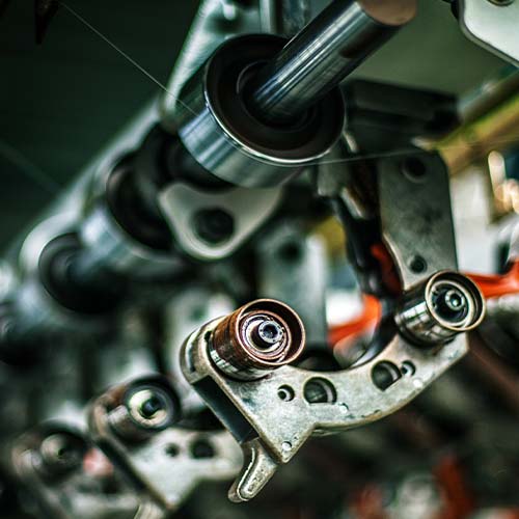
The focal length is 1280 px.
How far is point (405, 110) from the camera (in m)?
0.61
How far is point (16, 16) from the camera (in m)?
0.54
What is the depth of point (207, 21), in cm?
58.0
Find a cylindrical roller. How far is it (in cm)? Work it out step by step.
Pixel: (257, 339)
Edge pixels: (212, 358), (300, 321)
Apparent span = √((300 - 212)² + (358 - 321)²) = 95 px
Actual span ≈ 3.5 cm
Distance = focal length · actual span / apparent span = 1280 · 3.5 / 95 = 47.2 cm
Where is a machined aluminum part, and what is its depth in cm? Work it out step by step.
Pixel: (362, 380)
Edge pixels: (231, 498), (446, 171)
Apparent span = √((446 - 231)² + (498 - 171)²) = 391 px
Actual span ≈ 15.4 cm
Distance = focal length · actual span / apparent span = 1280 · 15.4 / 391 = 50.4 cm
